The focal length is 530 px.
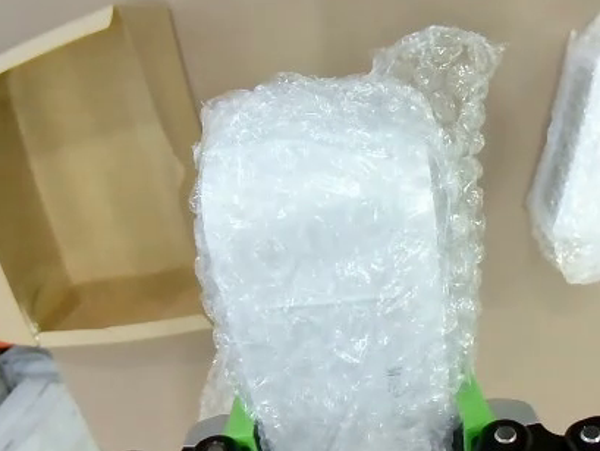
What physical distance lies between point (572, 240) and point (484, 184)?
0.095 metres

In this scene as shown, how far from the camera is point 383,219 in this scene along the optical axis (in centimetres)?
9.6

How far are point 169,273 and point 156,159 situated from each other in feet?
0.353

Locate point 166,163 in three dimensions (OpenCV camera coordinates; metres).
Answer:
(-0.115, -0.052, 0.446)

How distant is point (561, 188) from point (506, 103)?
0.088 metres

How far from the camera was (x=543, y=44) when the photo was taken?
1.193ft

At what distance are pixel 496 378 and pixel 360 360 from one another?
42.5 centimetres

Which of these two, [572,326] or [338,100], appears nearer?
[338,100]

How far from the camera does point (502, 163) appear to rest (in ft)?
1.323

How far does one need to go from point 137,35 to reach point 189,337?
0.964 feet

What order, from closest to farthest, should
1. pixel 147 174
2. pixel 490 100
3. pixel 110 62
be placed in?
1. pixel 490 100
2. pixel 110 62
3. pixel 147 174

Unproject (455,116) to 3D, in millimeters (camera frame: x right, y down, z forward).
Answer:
(38, -27, 125)

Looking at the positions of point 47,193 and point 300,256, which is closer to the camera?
point 300,256

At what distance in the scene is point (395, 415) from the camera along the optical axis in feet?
0.365

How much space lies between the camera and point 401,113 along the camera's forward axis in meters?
0.099

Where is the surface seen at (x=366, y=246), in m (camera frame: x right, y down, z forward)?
(0.012, 0.004, 0.098)

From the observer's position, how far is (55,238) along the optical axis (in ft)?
1.616

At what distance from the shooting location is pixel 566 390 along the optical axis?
0.468 m

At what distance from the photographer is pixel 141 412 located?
0.566 meters

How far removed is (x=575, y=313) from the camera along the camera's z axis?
0.437m

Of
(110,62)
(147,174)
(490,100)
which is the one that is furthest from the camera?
(147,174)

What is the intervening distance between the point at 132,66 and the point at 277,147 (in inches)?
14.58
